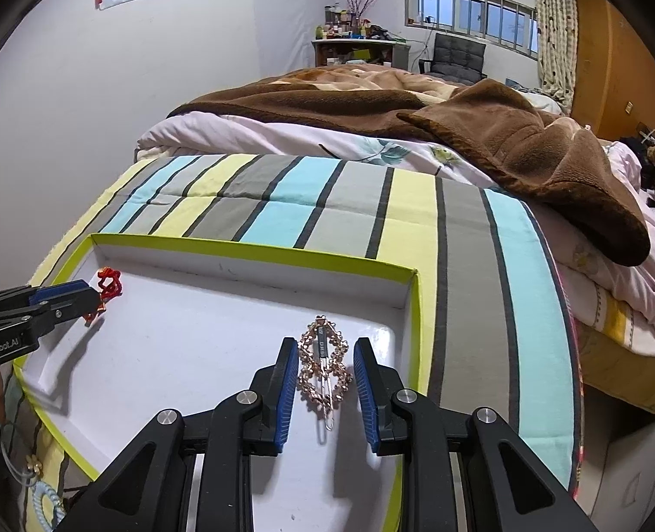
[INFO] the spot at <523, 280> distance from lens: 16.1 centimeters.
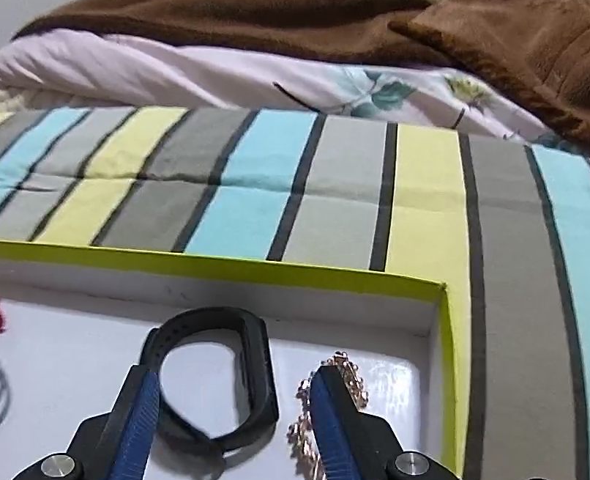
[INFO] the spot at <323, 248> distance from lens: 23.1 centimeters.
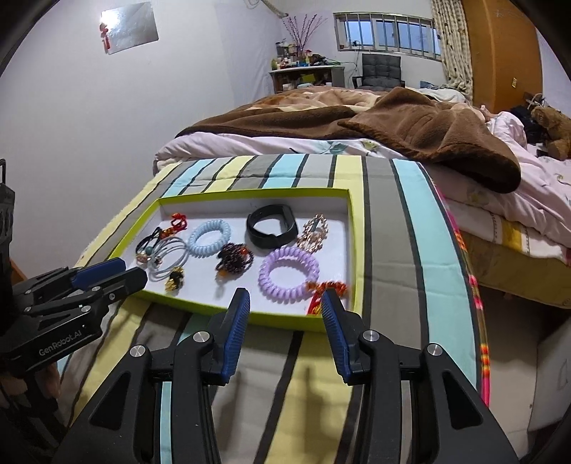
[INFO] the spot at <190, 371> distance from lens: 5.8 centimeters.
